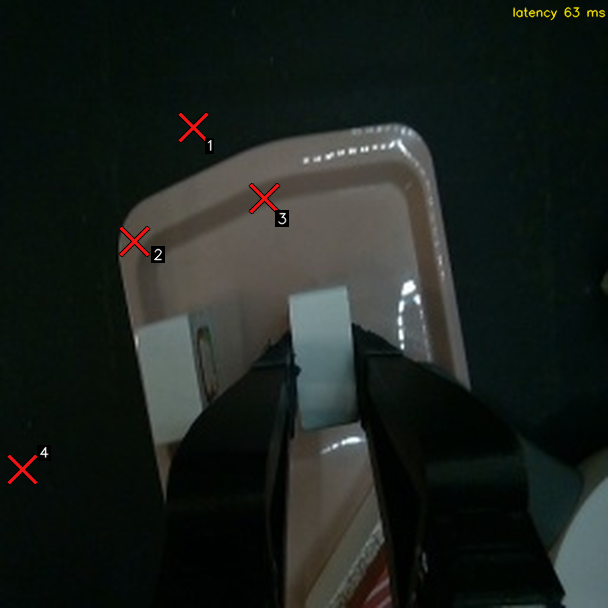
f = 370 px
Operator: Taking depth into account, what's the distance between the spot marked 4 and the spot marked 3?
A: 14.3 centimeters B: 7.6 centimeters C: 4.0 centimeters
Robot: A
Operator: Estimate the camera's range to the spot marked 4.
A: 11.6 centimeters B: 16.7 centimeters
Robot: B
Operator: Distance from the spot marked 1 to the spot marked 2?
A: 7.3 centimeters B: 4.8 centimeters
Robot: B
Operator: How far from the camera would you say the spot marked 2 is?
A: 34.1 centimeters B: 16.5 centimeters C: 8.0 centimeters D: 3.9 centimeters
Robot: B
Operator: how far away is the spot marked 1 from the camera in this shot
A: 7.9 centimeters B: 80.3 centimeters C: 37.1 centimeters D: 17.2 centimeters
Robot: D
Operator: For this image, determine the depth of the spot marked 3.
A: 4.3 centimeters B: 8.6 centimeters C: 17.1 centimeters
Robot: C
